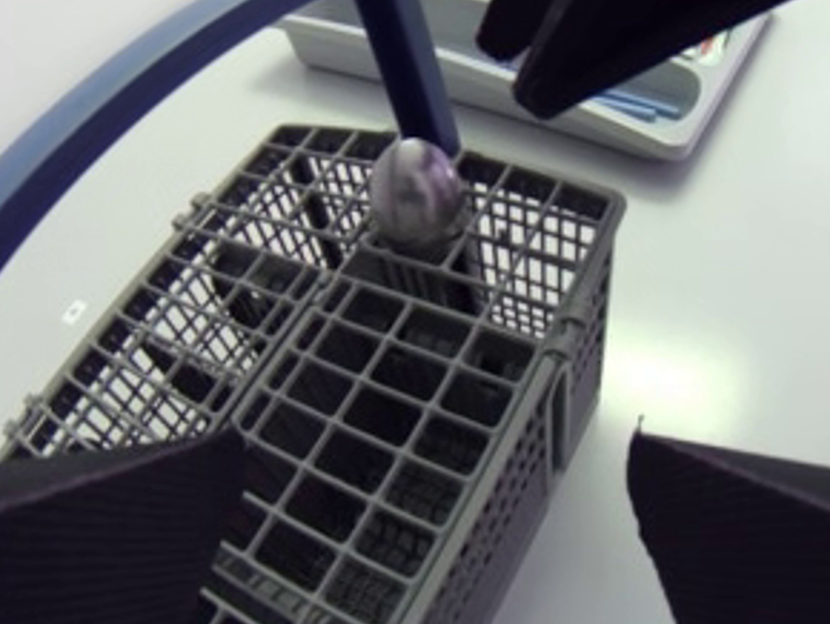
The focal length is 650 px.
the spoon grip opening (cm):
2.9
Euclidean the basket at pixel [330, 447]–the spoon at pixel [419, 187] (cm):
7.9
